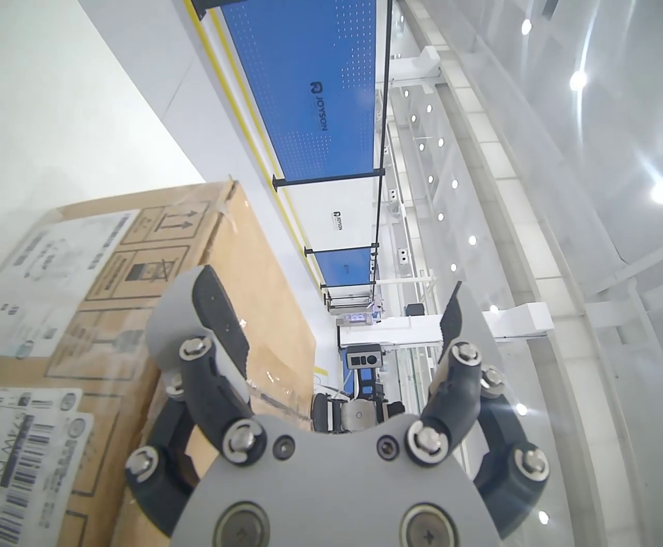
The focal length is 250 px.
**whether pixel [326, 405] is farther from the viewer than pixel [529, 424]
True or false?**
false

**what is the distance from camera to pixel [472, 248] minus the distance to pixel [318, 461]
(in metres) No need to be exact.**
7.3 m

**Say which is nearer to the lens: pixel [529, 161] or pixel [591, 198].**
pixel [591, 198]

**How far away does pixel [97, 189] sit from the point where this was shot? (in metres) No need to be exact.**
0.2 m

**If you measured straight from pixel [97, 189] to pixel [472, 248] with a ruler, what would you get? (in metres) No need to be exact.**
8.3 m

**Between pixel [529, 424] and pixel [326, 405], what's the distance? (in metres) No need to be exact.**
7.9 m

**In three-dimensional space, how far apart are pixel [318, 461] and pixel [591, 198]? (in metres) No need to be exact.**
8.0 m

